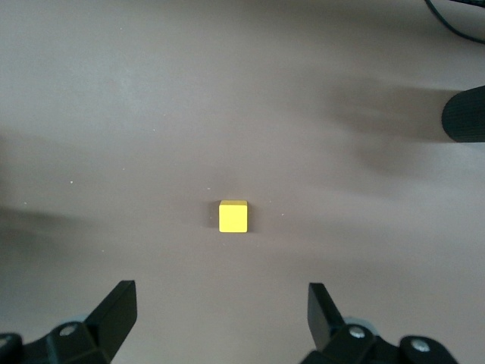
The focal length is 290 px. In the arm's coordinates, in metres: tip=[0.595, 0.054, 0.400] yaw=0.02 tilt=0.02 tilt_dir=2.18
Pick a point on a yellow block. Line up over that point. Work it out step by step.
Yellow block: at (233, 210)
Where the gripper would land: (239, 194)
Gap right in the image ≈ -0.011 m
Gap up in the image ≈ -0.023 m
Image right, in the arm's axes = (cos(yaw), sin(yaw)) = (cos(0.02), sin(0.02)) = (1.000, 0.020)
Image up, in the arm's axes = (-sin(yaw), cos(yaw)) = (-0.020, 1.000)
Move = gap right × image right + gap up × image up = -0.011 × (1.000, 0.020) + (-0.023) × (-0.020, 1.000) = (-0.011, -0.023) m
Target = tip + move = (0.595, 0.054) + (-0.011, -0.023) = (0.584, 0.031) m
Length of the move = √((-0.011)² + (-0.023)²) = 0.025 m
Lined up before the move (within 0.02 m)? 0.025 ≥ 0.02, so no
